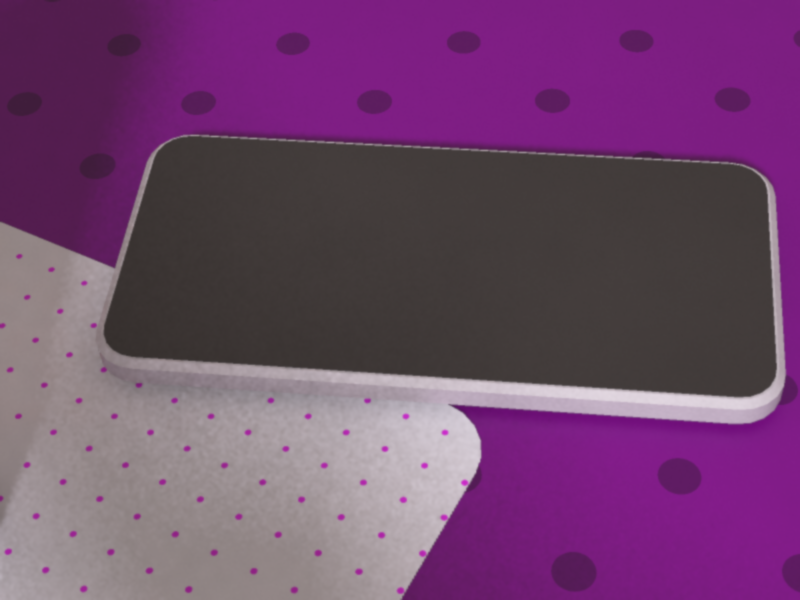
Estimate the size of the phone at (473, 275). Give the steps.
True size ≈ 14.7 cm
Edge pixels: (120, 251), (780, 296)
Size in the image = √((780 − 120)² + (296 − 251)²) = 662 px
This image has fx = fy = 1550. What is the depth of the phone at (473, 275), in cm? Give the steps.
Distance from the camera = focal length × true size / size in the image = 1550 × 14.7 / 662 = 34.4 cm
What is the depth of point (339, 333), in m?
0.335
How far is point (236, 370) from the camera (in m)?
0.330
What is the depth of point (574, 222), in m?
0.353
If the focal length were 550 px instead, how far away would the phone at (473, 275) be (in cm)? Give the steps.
Distance from the camera = focal length × true size / size in the image = 550 × 14.7 / 662 = 12.2 cm
